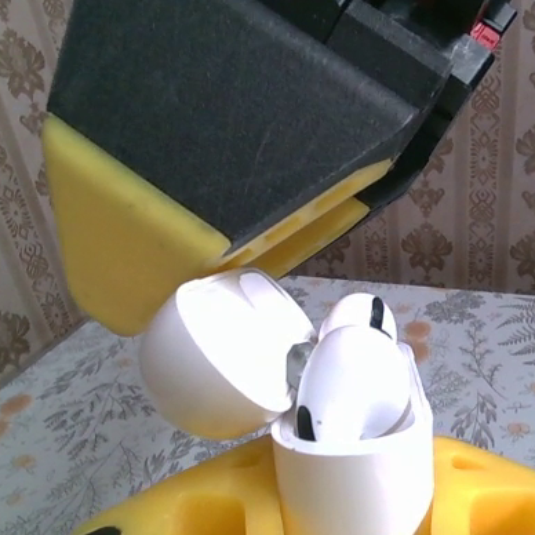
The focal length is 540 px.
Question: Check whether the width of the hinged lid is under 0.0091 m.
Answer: no

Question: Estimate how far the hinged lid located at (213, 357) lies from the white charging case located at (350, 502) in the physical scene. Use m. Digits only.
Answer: 0.023

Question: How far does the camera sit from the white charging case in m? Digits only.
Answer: 0.061

